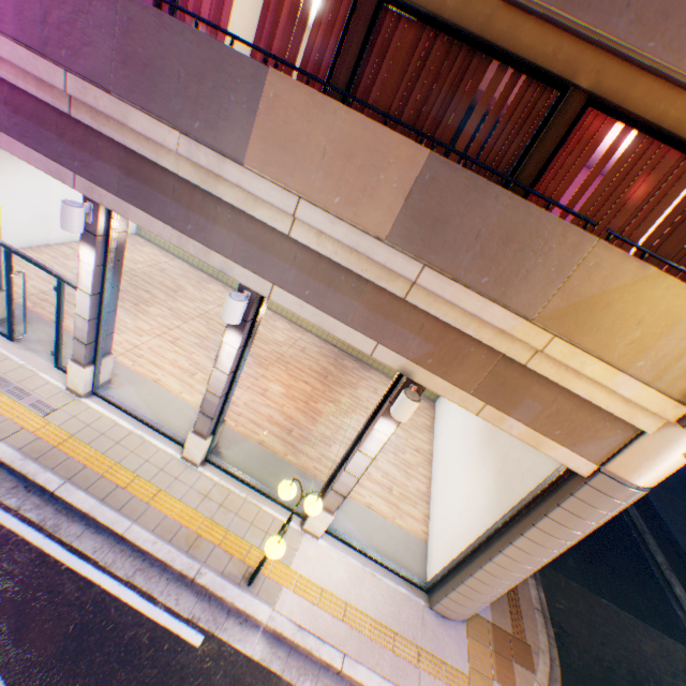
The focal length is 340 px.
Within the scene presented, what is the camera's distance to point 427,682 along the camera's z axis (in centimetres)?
579

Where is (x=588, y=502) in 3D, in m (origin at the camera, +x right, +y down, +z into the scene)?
(3.57, 2.31, 4.97)

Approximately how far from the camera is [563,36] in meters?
4.07

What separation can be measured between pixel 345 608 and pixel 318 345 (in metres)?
8.50

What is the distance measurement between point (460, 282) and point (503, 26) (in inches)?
124

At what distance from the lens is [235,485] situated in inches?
283

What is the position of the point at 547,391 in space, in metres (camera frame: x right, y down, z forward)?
(2.73, 0.65, 4.58)

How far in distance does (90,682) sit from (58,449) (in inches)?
143

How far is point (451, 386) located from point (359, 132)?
136 inches

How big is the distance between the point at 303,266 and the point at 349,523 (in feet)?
19.1

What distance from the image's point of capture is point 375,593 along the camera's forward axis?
260 inches

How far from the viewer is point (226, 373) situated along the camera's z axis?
6000 mm

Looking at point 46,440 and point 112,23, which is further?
point 46,440

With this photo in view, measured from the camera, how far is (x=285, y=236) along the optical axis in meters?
4.72

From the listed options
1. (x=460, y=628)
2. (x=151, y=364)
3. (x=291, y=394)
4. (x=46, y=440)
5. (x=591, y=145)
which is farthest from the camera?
(x=291, y=394)

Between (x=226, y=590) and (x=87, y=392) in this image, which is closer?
(x=226, y=590)

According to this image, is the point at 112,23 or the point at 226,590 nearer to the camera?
the point at 112,23

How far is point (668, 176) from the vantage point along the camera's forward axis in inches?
178

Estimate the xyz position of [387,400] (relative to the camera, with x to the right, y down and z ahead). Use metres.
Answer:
(0.73, 0.94, 5.63)

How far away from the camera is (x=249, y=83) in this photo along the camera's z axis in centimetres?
392

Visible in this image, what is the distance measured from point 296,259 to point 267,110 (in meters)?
1.75

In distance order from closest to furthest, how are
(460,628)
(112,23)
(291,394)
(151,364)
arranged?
(112,23) < (460,628) < (151,364) < (291,394)

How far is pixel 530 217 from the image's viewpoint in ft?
12.1
